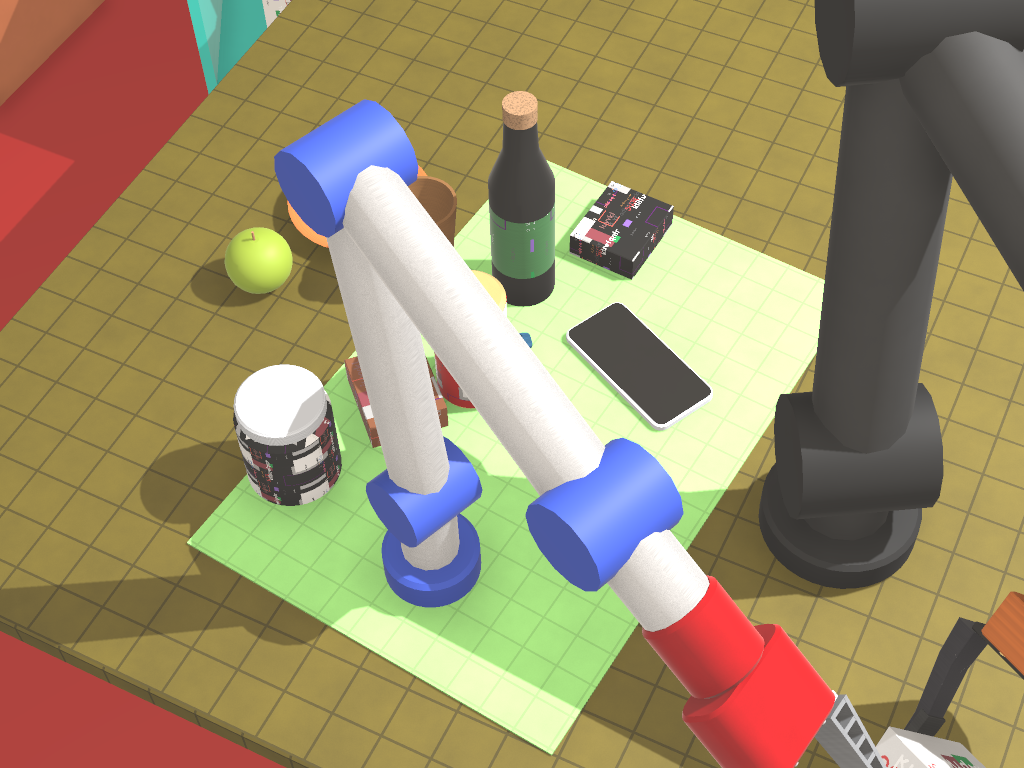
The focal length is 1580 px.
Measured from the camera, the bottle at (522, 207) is one hundred thirty-nine centimetres away.
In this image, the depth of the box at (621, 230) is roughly one hundred fifty-two centimetres.
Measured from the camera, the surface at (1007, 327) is one hundred forty-seven centimetres away.
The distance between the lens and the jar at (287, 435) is one hundred twenty-nine centimetres.
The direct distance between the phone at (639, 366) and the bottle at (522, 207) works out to eighteen centimetres.
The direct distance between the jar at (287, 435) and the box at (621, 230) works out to forty-two centimetres.
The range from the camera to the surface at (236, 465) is one hundred forty centimetres.
